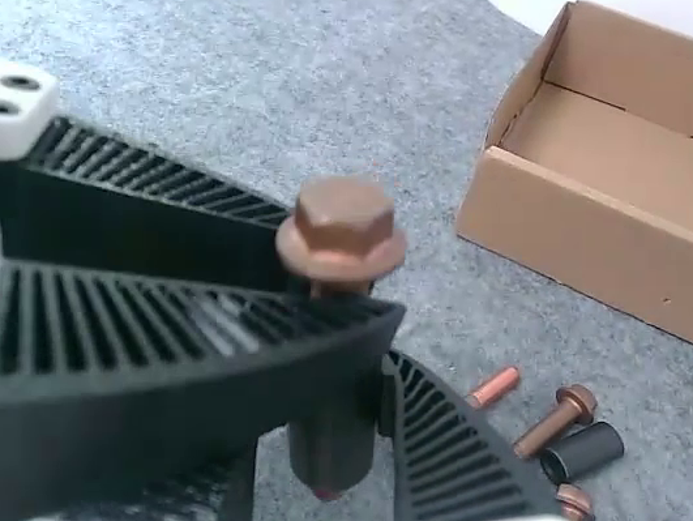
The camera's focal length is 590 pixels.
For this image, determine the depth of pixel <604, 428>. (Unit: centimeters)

About 27.0 centimeters

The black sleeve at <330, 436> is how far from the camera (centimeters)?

About 12.2 centimeters

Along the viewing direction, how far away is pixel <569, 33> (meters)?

About 0.407 meters

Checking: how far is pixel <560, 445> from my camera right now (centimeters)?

About 26.4 centimeters

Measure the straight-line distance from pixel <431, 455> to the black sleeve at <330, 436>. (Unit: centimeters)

About 3.2 centimeters

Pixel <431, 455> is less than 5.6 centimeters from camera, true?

No

